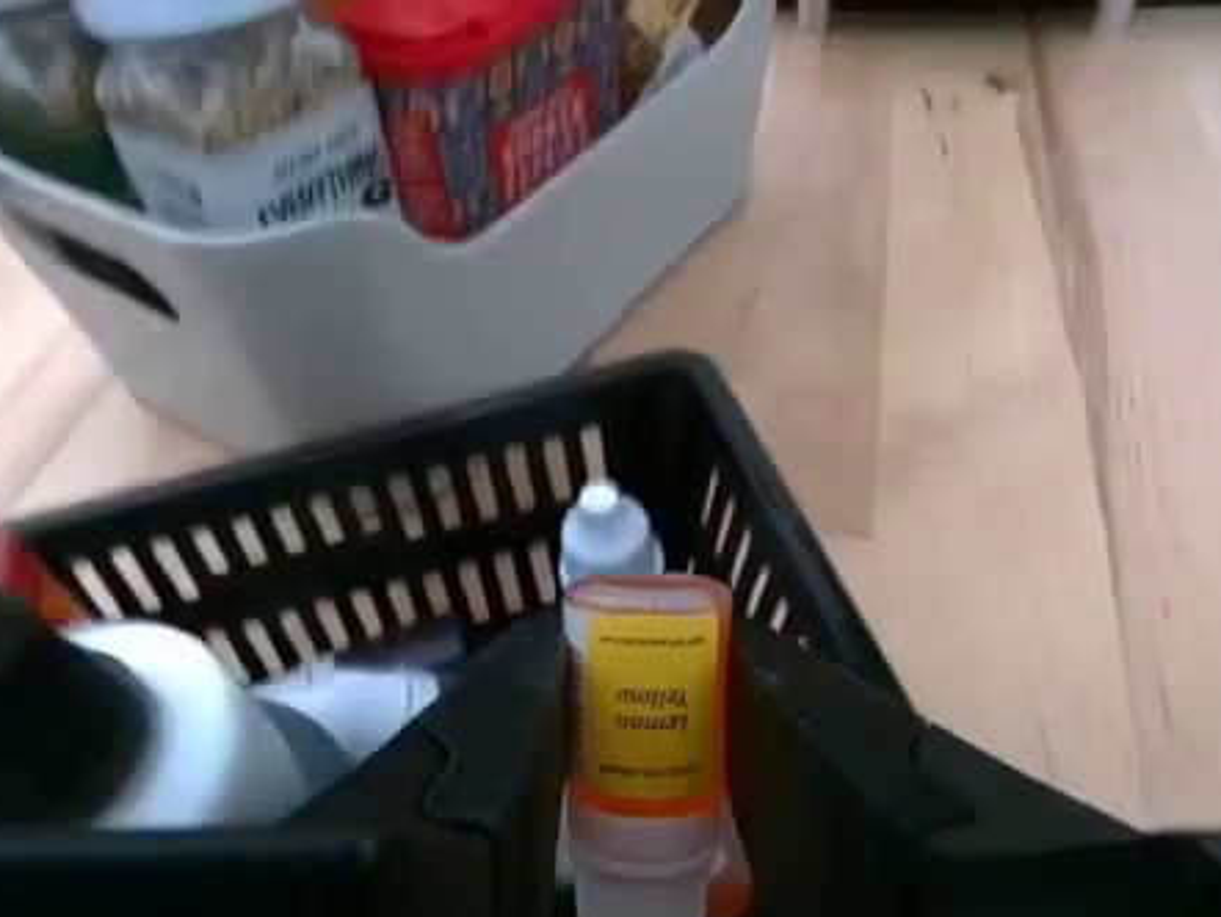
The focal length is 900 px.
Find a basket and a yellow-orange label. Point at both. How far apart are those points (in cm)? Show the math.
Basket: pixel (299, 553), depth ≈ 16.4 cm
Yellow-orange label: pixel (650, 680), depth ≈ 9.2 cm
Gap across the image ≈ 5.8 cm
Depth gap = 16.4 - 9.2 = 7.2 cm
Total distance = sqrt(gap across the image^2 + depth gap^2) = sqrt(5.8^2 + 7.2^2) = 9.2 cm
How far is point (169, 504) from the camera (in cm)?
15.4
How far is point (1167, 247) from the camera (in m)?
0.24
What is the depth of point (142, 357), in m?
0.21
